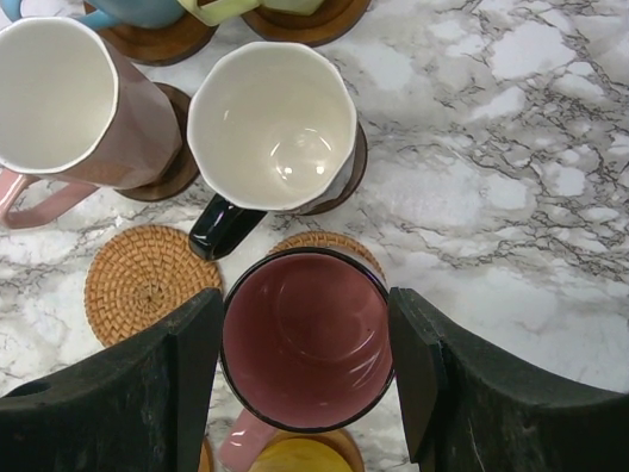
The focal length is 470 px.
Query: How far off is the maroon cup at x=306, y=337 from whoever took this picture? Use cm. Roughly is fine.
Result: Maybe 33 centimetres.
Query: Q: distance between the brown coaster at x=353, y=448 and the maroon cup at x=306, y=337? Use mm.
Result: The distance is about 88 millimetres.
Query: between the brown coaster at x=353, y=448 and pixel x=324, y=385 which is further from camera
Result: I think the brown coaster at x=353, y=448.
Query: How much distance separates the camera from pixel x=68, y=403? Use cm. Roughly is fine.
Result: Estimated at 6 centimetres.
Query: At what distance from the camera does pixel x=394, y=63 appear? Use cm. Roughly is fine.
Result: About 34 centimetres from the camera.
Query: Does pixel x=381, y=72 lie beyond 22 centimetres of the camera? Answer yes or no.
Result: Yes.
